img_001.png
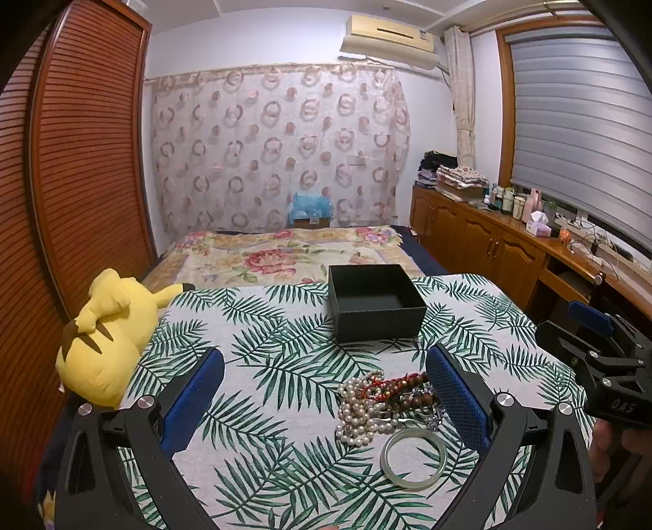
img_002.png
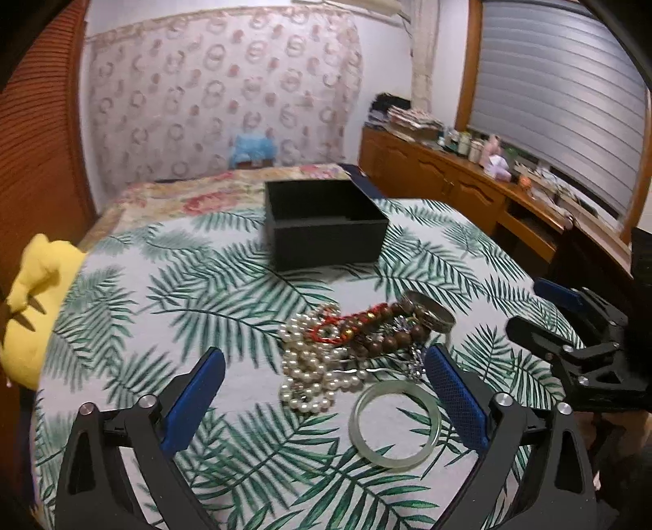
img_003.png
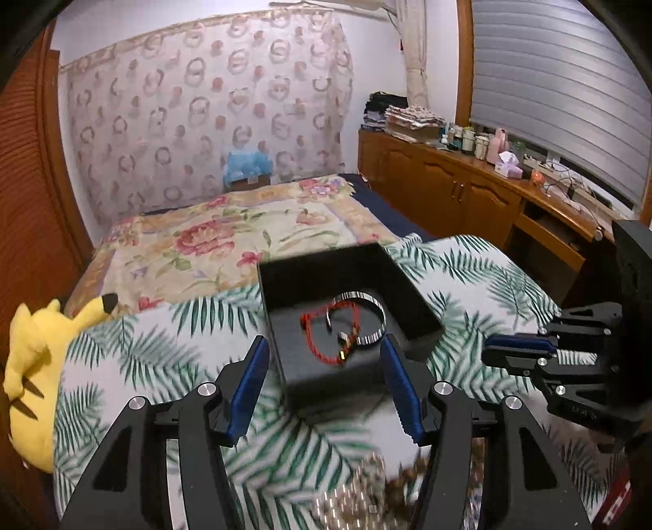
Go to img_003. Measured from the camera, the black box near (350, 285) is 0.3 m away.
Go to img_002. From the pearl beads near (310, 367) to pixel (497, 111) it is 2.0 m.
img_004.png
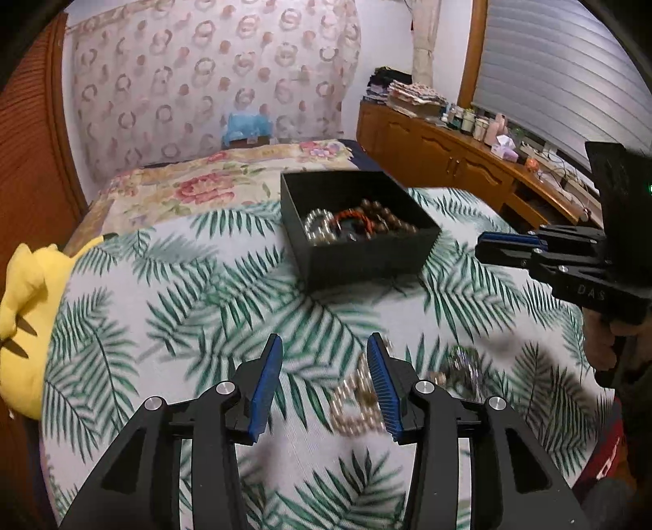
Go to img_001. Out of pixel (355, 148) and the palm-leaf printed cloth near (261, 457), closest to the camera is the palm-leaf printed cloth near (261, 457).
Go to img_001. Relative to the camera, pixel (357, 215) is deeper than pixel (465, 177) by 0.7 m.
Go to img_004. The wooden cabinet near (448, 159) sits 1.2 m from the camera.
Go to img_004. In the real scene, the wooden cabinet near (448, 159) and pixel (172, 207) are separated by 1.5 m, point to point.
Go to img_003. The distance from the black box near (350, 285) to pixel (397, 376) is 0.2 m.
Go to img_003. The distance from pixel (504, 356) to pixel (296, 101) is 2.1 m.
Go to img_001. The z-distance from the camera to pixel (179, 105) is 1.5 m.
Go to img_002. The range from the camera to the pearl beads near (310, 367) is 0.2 m.
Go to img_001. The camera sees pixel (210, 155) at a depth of 1.8 m.
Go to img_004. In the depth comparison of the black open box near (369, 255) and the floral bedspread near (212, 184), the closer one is the black open box.
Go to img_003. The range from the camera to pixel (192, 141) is 1.5 m.
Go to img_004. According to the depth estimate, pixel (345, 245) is 0.2 m from the camera.
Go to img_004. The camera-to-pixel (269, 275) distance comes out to 0.2 m.
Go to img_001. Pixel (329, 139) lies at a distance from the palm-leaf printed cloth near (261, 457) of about 2.2 m.
